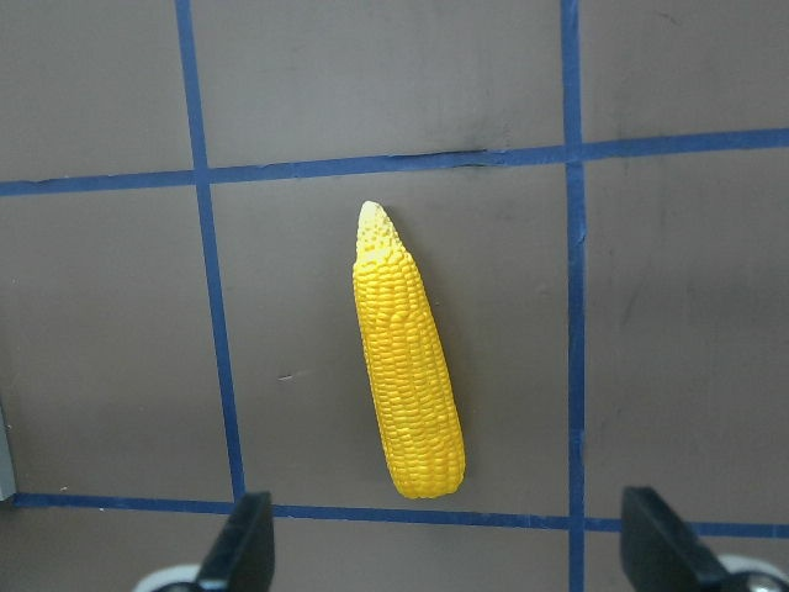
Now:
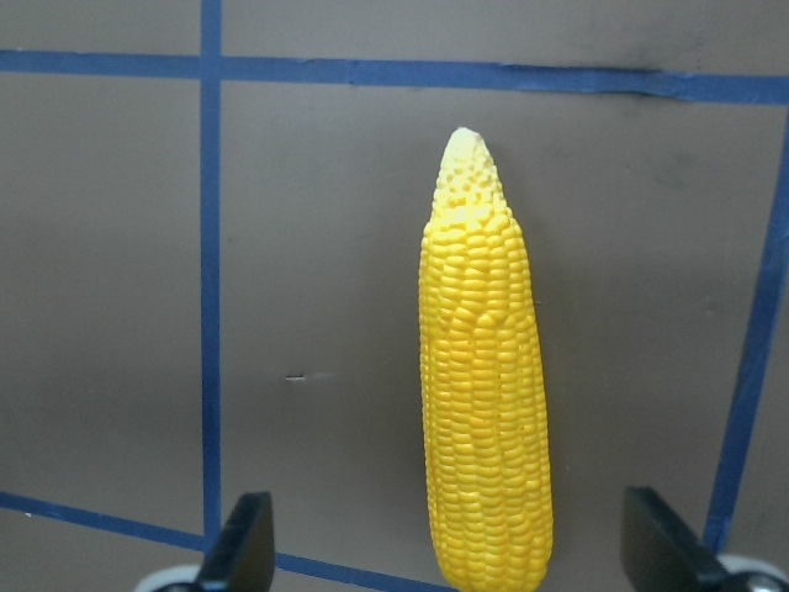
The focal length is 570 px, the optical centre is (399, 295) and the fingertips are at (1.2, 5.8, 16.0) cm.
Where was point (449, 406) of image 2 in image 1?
[382, 375]
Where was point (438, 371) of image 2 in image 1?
[373, 355]
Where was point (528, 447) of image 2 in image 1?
[435, 394]
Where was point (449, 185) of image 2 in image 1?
[363, 238]
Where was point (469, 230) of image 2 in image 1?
[378, 264]
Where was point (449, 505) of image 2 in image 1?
[392, 439]
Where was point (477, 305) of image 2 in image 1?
[389, 309]
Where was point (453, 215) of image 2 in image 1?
[367, 256]
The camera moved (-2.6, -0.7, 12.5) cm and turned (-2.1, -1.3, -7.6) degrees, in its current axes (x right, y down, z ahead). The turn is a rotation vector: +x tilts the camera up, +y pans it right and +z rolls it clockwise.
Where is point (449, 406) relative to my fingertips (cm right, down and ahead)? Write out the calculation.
Same point in image 1: (382, 375)
Lens distortion: small
With the camera's turn undone = (382, 375) rotated by (2.1, 1.3, 7.6) degrees = (386, 352)
Disparity in x = 386 - 449 = -63 px
Pixels from centre = 386 - 399 = -13 px
Depth = (focal length * move right - pixels from centre * move ahead) / disparity = (570 * (-2.6) - (-13) * 12.5) / (-63) = (-1482 - (-162.5)) / (-63) = -1319.5 / (-63) = 20.9 cm
Right of the camera = (x - centre x) * depth / focal length = (449 - 399) * 20.9 / 570 = 1.8 cm
Down from the camera = (y - centre y) * depth / focal length = (406 - 295) * 20.9 / 570 = 4.1 cm
From the fingertips = (right, down, depth) - fingertips = (1.8, 4.1, 20.9) - (1.2, 5.8, 16.0) = (0.6, -1.7, 4.9) cm
Between the fingers? no
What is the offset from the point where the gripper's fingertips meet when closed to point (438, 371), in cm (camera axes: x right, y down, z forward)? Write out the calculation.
Same point in image 1: (373, 355)
Lens distortion: small
With the camera's turn undone = (373, 355) rotated by (2.1, 1.3, 7.6) degrees = (380, 331)
Disparity in x = 380 - 438 = -58 px
Pixels from centre = 380 - 399 = -19 px
Depth = (focal length * move right - pixels from centre * move ahead) / disparity = (570 * (-2.6) - (-19) * 12.5) / (-58) = (-1482 - (-237.5)) / (-58) = -1244.5 / (-58) = 21.5 cm
Right of the camera = (x - centre x) * depth / focal length = (438 - 399) * 21.5 / 570 = 1.5 cm
Down from the camera = (y - centre y) * depth / focal length = (371 - 295) * 21.5 / 570 = 2.9 cm
From the fingertips = (right, down, depth) - fingertips = (1.5, 2.9, 21.5) - (1.2, 5.8, 16.0) = (0.3, -2.9, 5.5) cm
Between the fingers? no
